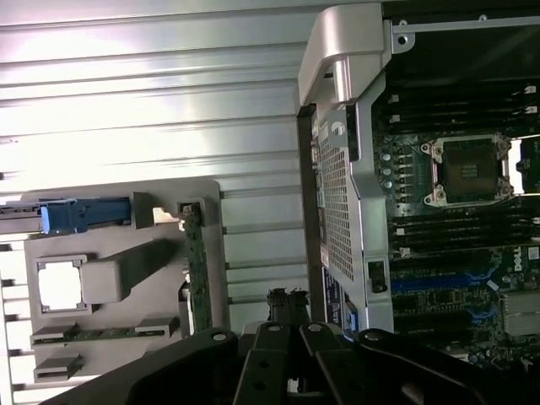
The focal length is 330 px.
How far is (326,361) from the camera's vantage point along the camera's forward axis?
0.085 m

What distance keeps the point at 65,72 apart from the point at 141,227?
198mm

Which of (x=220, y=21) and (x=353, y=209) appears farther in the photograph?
(x=220, y=21)

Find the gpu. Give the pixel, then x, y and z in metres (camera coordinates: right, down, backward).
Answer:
[198,279], at (-0.065, 0.068, -0.308)

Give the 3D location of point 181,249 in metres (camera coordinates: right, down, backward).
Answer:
(-0.096, 0.047, -0.367)

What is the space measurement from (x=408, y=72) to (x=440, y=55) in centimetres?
5.2

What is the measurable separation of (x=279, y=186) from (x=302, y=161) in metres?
0.038

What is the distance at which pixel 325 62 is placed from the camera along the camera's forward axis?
21.4 centimetres

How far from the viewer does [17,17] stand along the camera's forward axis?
36.3 centimetres

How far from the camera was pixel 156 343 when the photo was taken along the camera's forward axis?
1.199 feet

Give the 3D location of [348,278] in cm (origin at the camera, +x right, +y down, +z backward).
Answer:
(5.9, 5.3, -24.4)

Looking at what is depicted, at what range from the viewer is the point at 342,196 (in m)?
0.241

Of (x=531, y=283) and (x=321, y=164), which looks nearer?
(x=321, y=164)

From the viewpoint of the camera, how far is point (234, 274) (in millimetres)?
373

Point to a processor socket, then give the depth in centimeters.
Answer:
(468, 169), 35.2 centimeters

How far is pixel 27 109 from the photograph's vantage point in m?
0.367

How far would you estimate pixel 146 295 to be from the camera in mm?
367

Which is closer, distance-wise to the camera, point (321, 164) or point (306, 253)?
point (321, 164)

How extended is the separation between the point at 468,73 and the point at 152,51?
0.331 metres
